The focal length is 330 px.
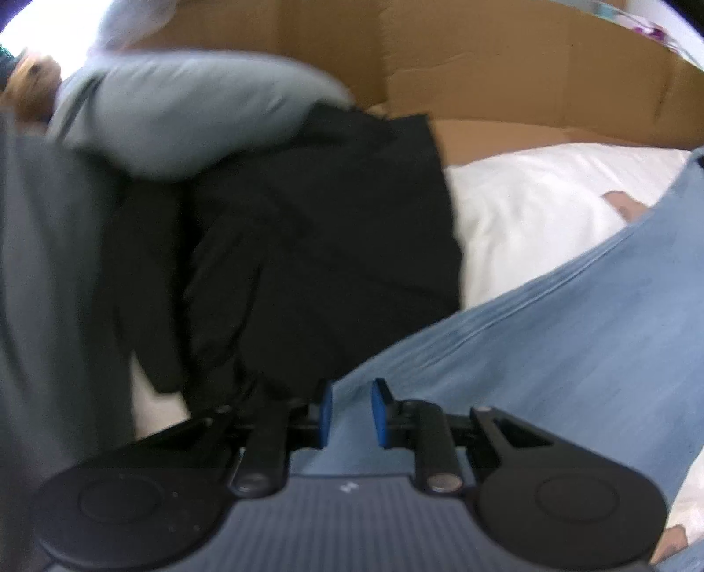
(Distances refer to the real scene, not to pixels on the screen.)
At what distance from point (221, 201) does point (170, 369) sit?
0.371 ft

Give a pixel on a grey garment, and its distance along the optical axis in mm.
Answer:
[185,115], 170 mm

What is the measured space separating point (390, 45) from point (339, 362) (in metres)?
0.420

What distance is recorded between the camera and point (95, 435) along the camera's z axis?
172 mm

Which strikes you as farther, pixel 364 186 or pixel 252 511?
pixel 364 186

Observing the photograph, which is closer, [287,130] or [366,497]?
[366,497]

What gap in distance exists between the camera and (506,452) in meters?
0.067

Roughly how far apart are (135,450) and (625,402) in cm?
26.3

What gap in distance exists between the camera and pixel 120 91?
14.1 cm

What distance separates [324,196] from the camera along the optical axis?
19.3 cm

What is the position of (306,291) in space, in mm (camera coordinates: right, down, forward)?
(-26, -7, 185)

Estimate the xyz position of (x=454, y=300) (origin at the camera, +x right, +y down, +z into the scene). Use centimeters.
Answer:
(6.8, -0.2, 21.0)

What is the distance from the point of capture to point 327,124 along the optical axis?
0.645 ft

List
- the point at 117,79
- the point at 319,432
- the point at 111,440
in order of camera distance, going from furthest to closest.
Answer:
the point at 111,440 > the point at 117,79 > the point at 319,432

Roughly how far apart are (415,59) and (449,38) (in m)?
0.059

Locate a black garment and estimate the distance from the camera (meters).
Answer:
[317, 247], 0.189 meters

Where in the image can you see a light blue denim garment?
(550, 352)

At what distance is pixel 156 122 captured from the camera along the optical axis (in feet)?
0.540

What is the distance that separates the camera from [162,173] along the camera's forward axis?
7.72 inches

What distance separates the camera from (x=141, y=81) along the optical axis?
14.4cm
